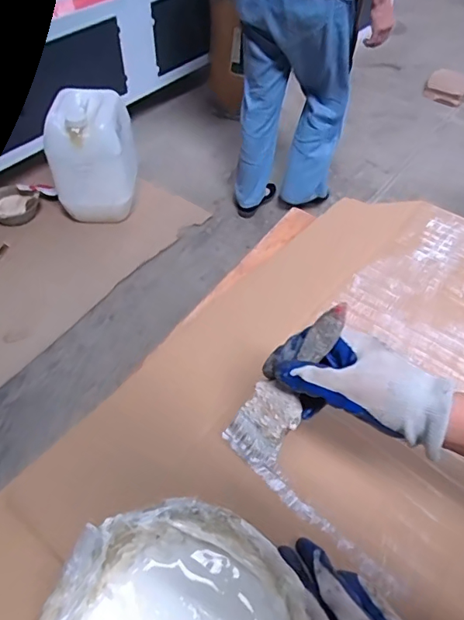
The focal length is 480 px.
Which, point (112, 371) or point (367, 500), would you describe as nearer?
point (367, 500)

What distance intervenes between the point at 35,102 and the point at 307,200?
1208mm

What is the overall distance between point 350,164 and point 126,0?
1225mm

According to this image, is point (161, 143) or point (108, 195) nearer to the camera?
point (108, 195)

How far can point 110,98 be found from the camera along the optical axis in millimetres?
1732

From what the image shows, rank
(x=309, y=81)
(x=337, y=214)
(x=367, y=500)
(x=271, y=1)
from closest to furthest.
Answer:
(x=367, y=500), (x=337, y=214), (x=271, y=1), (x=309, y=81)

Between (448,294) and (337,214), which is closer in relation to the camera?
(448,294)

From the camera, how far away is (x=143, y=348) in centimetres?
162.6

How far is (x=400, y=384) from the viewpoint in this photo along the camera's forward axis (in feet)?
1.190

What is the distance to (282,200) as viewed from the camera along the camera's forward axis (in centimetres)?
198.2

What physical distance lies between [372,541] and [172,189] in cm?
208.7

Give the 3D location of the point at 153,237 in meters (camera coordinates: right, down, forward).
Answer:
(-0.325, -0.300, 1.968)

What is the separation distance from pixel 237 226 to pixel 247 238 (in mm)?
77

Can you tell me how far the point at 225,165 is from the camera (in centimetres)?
228.5

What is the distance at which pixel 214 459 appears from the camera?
48.7 centimetres

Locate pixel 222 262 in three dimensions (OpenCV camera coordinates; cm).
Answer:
(-3.8, -18.2, 185.2)

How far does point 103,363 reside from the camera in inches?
61.06

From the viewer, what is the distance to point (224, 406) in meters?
0.518

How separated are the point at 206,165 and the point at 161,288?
81.5 centimetres

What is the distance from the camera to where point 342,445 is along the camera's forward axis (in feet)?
1.617

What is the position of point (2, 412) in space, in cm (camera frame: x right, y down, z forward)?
(-67.3, 29.9, 139.8)

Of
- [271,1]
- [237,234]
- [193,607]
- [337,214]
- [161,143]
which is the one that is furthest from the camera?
[161,143]

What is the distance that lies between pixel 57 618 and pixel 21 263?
5.577 ft
